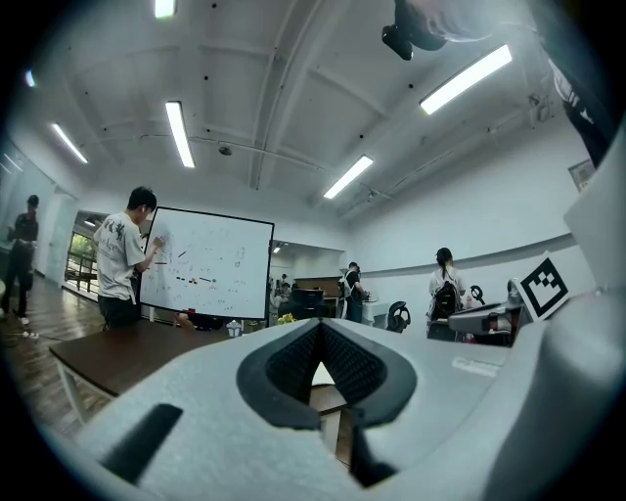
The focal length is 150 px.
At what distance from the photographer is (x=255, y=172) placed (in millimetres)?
2880

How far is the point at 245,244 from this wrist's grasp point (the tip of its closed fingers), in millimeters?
1302

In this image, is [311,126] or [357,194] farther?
[357,194]

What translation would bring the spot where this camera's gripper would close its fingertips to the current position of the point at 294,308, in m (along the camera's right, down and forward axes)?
(-0.191, 0.473, 1.123)

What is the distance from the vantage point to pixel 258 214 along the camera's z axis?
3.33m

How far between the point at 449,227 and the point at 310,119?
2.82 metres

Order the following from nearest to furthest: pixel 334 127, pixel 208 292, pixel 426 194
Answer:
pixel 208 292, pixel 334 127, pixel 426 194

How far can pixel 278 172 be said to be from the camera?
10.036ft

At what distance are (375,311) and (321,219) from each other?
8.765 ft

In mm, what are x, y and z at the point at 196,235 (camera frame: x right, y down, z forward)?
(-1042, -117, 1079)

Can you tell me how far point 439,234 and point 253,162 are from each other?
12.183ft

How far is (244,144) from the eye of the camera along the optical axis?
90.68 inches

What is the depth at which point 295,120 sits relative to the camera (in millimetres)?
1863

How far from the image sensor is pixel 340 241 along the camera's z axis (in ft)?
13.76

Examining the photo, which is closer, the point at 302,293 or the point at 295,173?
the point at 302,293

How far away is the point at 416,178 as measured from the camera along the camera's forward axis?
7.828ft

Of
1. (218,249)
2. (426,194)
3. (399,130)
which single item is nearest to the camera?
(218,249)

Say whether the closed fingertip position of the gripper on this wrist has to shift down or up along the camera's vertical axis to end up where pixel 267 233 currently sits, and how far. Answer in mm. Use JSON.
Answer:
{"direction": "up", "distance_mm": 198}

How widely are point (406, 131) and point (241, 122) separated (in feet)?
8.68

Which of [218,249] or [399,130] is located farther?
[399,130]

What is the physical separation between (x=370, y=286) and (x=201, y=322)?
3527 millimetres

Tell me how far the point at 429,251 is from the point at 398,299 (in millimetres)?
1158

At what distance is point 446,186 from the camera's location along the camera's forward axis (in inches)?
77.44

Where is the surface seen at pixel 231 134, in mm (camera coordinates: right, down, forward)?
(-1528, -2070, 2059)

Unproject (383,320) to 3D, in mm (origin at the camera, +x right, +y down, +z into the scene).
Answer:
(1438, 1520, 2785)

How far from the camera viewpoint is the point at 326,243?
13.017 ft

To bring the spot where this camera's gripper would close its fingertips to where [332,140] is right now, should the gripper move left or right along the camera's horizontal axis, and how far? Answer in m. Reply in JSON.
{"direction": "right", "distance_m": 0.268}
